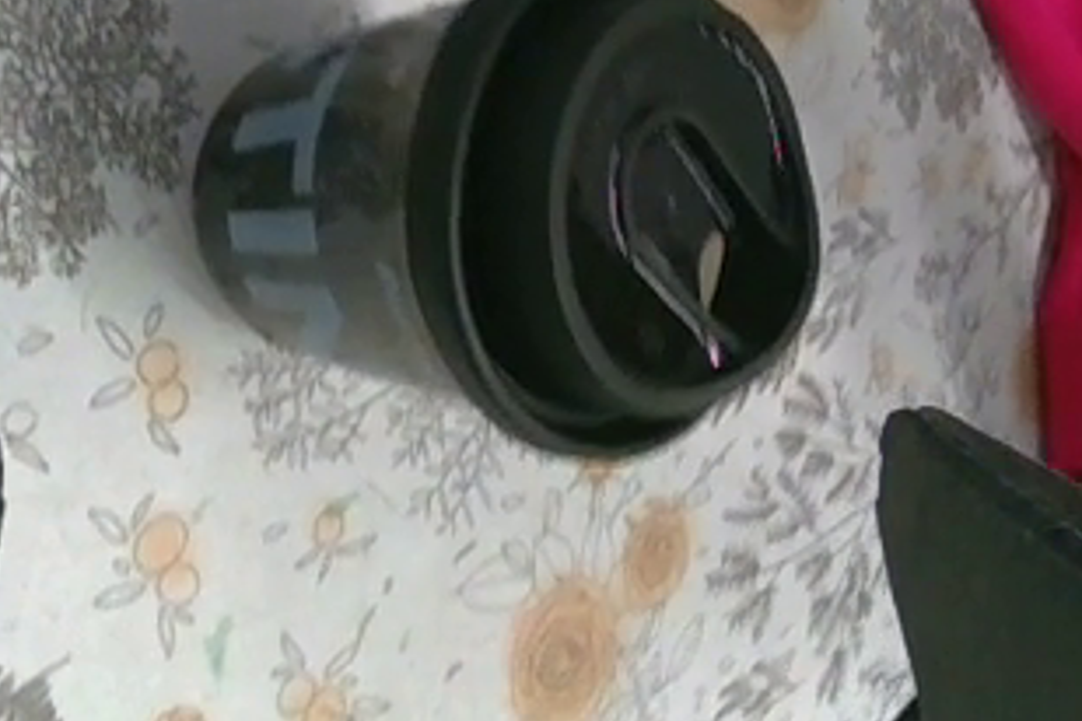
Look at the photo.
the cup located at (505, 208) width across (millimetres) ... 109
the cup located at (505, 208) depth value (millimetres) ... 231
